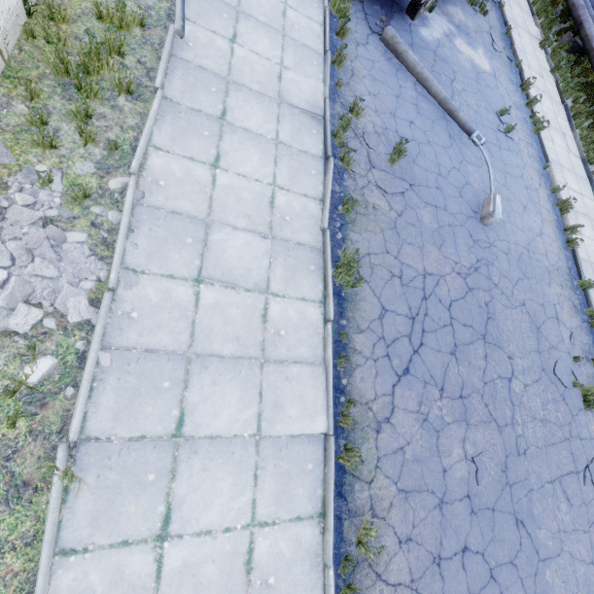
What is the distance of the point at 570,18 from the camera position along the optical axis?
17314 millimetres

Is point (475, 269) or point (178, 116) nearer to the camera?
point (178, 116)

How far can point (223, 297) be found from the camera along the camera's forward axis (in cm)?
448

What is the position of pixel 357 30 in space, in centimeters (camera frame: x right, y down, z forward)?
(158, -695, 800)

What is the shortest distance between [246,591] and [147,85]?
7.10 m

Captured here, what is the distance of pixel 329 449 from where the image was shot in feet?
14.4

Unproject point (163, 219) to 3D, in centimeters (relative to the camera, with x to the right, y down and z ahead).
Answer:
(-189, -111, 444)

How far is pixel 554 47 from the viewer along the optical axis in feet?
48.8

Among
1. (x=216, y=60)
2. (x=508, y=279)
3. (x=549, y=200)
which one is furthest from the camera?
(x=549, y=200)

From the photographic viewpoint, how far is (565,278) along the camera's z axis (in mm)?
8967

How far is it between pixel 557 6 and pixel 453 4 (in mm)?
12639

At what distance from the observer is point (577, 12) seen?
603 inches

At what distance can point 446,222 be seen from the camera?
7.28 metres

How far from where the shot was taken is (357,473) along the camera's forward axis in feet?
15.0

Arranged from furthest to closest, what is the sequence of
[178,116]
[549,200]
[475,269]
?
[549,200] > [475,269] > [178,116]

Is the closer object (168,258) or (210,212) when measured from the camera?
(168,258)

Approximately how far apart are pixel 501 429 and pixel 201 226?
6731 mm

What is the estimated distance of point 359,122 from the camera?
694 cm

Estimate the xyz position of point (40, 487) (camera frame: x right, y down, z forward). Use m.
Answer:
(-2.54, 1.89, 3.16)

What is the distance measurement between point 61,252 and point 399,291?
530 centimetres

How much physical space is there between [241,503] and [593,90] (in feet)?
78.0

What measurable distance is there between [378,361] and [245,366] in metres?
2.33

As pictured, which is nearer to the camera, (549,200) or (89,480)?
(89,480)
